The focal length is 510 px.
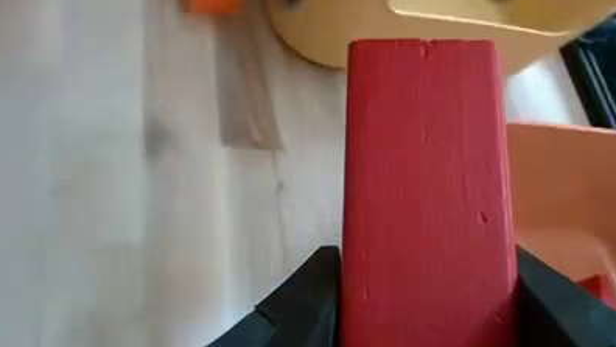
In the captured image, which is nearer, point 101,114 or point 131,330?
point 131,330

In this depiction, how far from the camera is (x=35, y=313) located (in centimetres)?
23.1

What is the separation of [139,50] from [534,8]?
0.34 m

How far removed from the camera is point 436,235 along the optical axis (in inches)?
3.36

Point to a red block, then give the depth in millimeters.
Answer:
[419,196], 88 millimeters

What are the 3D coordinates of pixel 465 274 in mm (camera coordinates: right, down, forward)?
(27, 17, 83)

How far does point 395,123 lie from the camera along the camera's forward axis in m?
0.09

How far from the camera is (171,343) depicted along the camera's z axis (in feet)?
0.80

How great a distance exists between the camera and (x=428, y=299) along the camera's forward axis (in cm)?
8.2

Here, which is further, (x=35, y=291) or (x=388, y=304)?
(x=35, y=291)

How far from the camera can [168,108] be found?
30.4cm

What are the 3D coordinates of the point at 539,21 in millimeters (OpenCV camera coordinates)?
(206, -136, 432)

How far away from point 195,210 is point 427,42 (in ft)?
0.68

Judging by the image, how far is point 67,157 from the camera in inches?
10.56

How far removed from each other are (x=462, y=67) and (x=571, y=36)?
1.093ft

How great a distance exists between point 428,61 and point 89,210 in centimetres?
21.5

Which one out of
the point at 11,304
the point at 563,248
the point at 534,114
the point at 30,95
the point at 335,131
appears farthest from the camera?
the point at 534,114

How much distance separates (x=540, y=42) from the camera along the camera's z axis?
1.213 ft
